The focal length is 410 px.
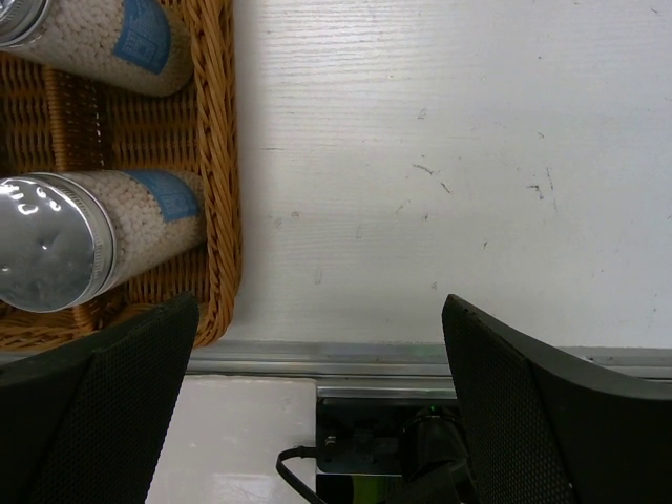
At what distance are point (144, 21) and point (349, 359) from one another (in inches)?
10.76

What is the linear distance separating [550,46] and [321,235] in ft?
0.69

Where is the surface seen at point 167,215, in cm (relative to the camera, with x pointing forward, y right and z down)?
(22.4, -9.2, -2.3)

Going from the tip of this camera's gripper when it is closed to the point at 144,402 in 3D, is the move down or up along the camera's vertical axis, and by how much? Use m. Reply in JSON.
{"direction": "down", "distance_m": 0.022}

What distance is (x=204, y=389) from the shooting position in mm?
350

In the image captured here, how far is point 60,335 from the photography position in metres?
0.28

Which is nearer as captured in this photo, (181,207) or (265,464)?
(181,207)

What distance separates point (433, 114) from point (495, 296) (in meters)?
0.15

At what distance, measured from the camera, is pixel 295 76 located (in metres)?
0.29

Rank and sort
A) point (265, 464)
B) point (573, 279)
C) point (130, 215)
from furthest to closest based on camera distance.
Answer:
point (265, 464) → point (573, 279) → point (130, 215)

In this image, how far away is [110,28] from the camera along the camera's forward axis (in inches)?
7.56

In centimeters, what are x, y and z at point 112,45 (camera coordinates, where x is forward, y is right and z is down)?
(19.9, -11.0, -10.4)

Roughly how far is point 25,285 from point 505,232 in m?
0.30

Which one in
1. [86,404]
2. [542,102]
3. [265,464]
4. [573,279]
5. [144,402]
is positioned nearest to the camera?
[86,404]

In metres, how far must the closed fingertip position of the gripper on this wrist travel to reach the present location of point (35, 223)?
0.12

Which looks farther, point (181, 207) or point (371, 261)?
point (371, 261)

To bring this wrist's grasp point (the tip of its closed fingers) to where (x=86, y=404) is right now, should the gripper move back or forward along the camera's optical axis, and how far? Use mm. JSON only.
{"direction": "back", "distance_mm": 65}

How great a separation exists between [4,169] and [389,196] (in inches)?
11.57

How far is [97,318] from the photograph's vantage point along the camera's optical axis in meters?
0.29

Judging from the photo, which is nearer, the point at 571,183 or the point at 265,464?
the point at 571,183

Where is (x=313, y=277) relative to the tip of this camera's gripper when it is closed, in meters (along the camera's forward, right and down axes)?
(0.180, -0.012, -0.001)

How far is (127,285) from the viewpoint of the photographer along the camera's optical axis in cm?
32.3

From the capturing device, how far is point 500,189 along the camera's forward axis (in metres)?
0.31

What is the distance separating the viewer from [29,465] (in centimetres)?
7.0

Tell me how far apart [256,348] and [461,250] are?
18.5cm

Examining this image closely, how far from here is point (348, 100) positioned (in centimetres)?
29.7

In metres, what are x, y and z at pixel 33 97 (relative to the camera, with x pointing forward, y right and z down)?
(0.300, -0.224, -0.119)
